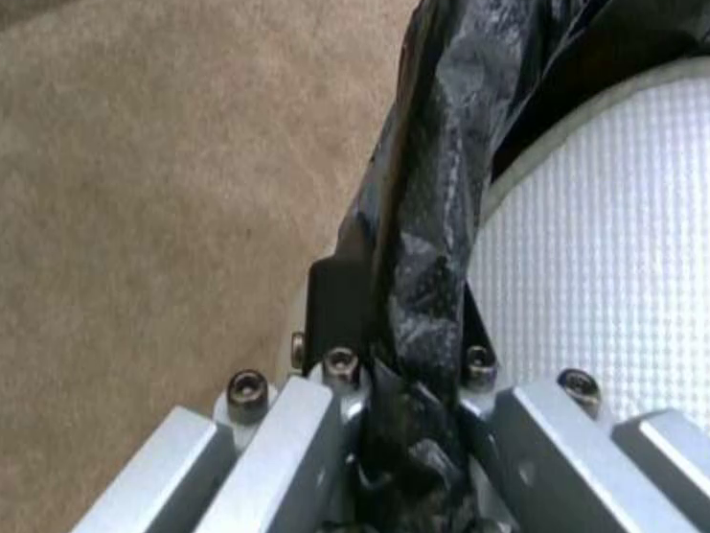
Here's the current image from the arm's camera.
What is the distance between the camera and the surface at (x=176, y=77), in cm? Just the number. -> 47.8
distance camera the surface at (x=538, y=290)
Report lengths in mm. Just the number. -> 180
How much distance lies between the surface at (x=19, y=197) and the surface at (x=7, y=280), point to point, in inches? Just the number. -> 2.2
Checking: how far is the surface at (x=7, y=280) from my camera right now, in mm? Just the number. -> 366
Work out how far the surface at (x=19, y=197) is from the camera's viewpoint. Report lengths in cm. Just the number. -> 38.5
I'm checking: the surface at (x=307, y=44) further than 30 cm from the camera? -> Yes
